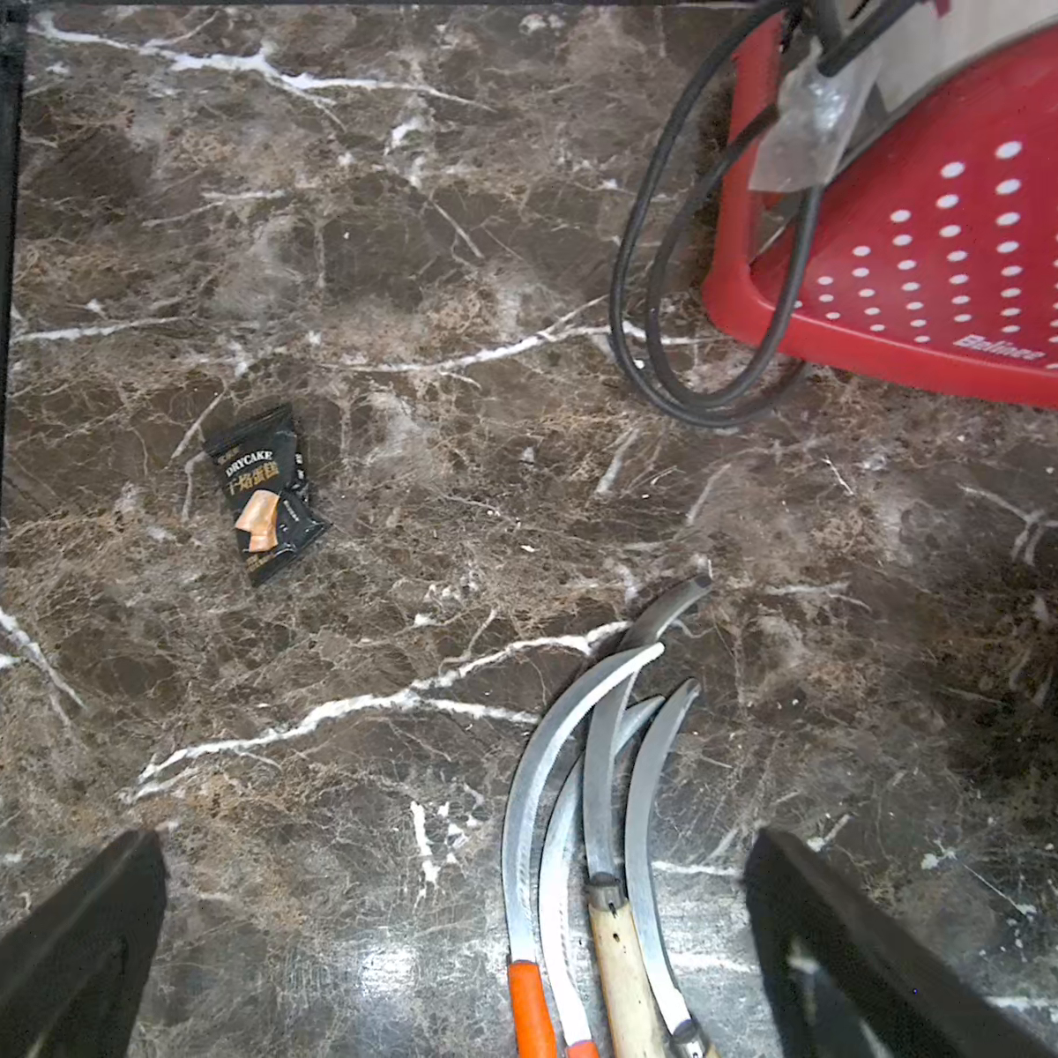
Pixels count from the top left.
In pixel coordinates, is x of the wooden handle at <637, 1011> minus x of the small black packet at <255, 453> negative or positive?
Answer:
positive
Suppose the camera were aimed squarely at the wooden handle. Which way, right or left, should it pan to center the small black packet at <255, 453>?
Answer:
left
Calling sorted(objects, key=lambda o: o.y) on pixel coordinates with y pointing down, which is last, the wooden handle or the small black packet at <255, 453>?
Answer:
the wooden handle
